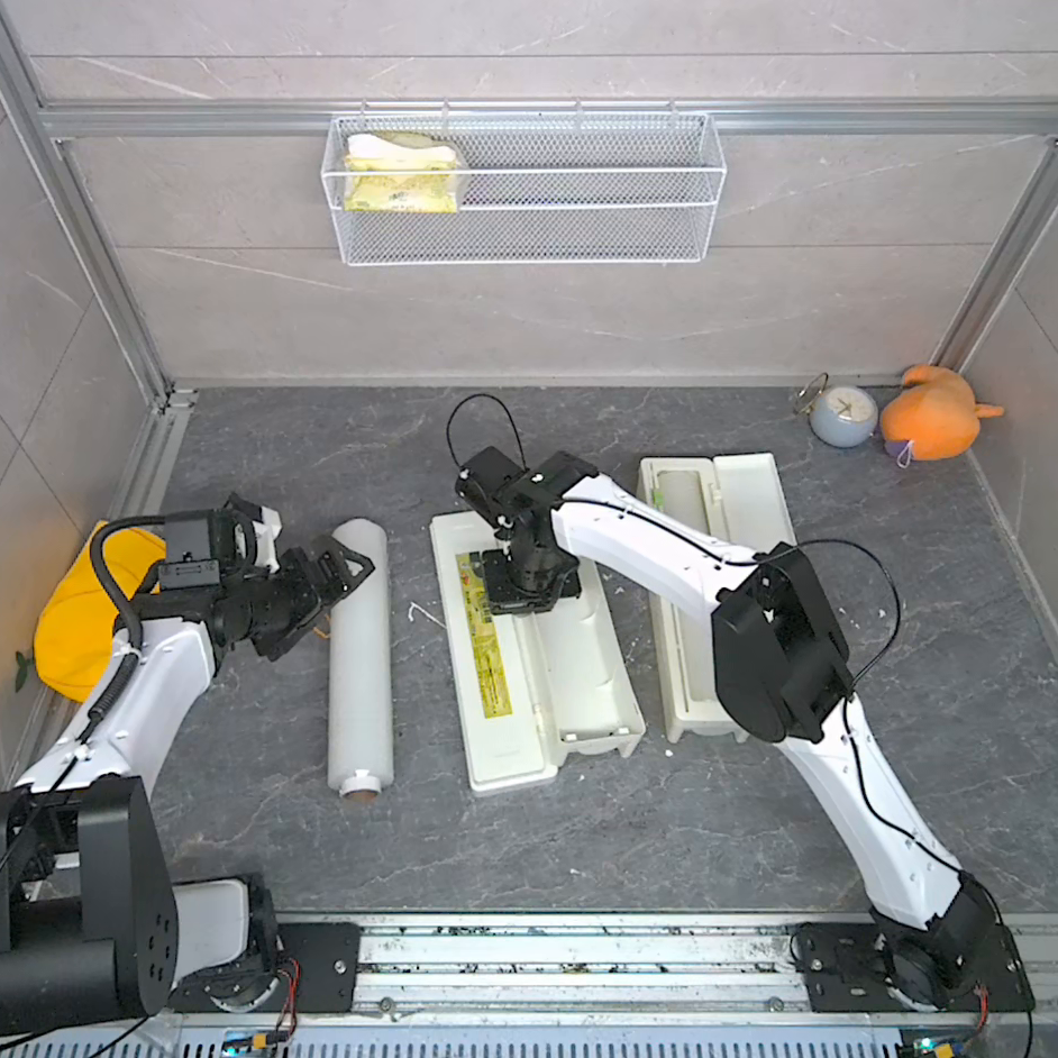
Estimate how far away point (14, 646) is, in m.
0.94
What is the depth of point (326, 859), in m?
0.82
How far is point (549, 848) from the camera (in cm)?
82.2
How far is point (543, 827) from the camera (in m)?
0.83
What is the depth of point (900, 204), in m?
1.04
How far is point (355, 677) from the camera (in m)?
0.89
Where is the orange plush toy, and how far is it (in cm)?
(936, 410), 109.3 cm
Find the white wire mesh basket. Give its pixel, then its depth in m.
(446, 188), 0.884 m
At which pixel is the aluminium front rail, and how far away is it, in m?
(418, 969), 0.763 m
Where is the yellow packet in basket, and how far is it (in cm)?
(384, 172), 88.5 cm
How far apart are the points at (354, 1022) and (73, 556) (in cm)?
64.7
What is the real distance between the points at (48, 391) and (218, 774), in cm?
50.1
